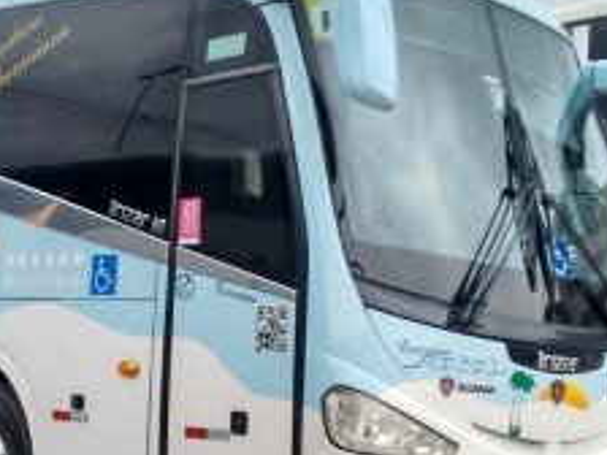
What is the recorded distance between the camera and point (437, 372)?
6.04 m

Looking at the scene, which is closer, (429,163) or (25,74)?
(429,163)

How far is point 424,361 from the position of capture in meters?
6.01

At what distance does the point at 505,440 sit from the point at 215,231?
64.8 inches

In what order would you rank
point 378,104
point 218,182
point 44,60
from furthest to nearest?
point 44,60, point 218,182, point 378,104

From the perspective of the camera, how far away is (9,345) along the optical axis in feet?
25.1

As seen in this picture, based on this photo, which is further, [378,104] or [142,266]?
[142,266]

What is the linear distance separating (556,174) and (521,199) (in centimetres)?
42

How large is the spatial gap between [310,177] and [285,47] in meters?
0.67

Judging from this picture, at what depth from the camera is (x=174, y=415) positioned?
6.52 meters

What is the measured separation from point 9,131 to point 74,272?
117 cm

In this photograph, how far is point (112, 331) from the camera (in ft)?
22.9

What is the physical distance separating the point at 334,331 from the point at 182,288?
99 cm

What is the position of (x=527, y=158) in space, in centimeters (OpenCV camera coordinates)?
(108, -33, 683)

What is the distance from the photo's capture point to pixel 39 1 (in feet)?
26.6

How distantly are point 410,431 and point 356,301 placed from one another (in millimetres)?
603

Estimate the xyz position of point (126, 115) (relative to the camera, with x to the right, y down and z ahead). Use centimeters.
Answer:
(-93, -59, 720)

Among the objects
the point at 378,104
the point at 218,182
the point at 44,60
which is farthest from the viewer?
the point at 44,60

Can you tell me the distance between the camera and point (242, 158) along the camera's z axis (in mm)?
6486

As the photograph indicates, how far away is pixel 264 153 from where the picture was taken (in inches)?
251

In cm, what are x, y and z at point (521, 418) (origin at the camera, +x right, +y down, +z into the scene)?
(99, 87, 632)

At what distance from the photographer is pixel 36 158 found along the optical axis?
7.72 meters
